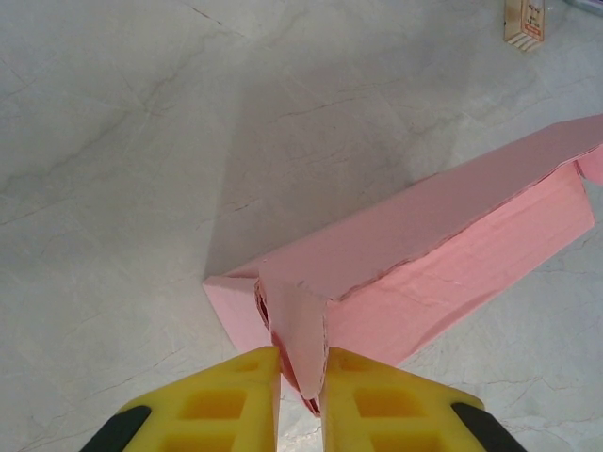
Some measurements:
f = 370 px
For this photo, is the packet located at 525,21 or the paper box located at 415,255 closer to the camera? The paper box.
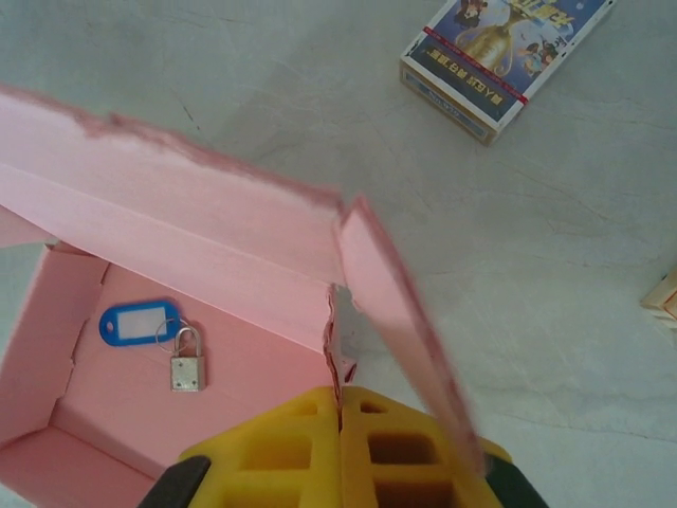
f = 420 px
For this photo, is the blue tag located at 138,322 or the spot at 452,80 closer to the camera? The spot at 452,80.
